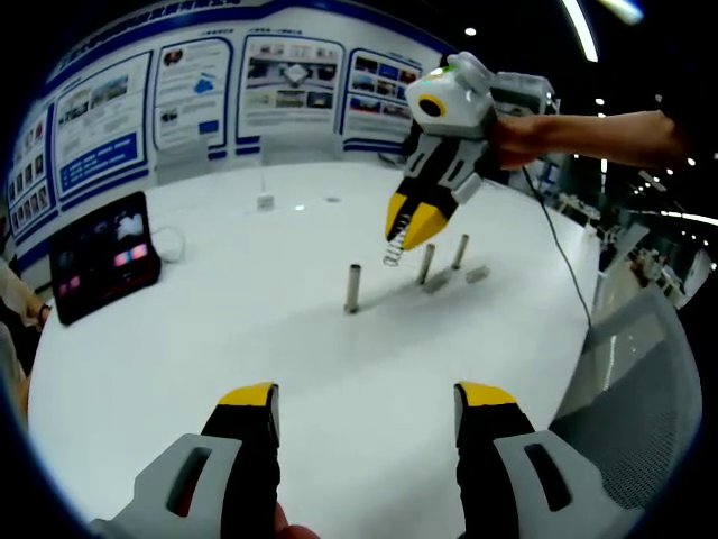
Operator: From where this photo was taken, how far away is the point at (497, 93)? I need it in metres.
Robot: 1.75 metres
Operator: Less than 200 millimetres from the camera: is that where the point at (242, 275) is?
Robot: No
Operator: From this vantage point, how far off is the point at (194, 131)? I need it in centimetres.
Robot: 132 centimetres
